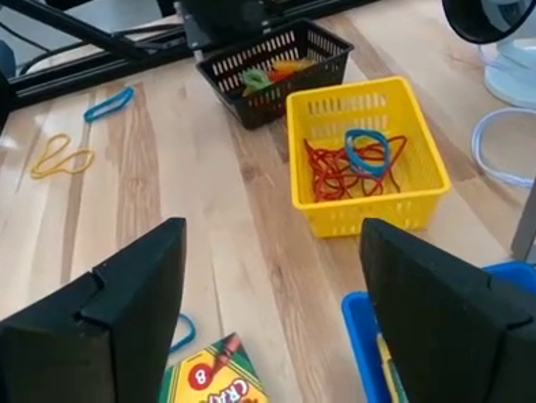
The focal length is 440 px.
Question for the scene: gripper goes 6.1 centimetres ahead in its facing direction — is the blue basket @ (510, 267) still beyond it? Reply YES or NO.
YES

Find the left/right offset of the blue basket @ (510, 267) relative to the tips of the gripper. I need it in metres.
right: 0.154 metres

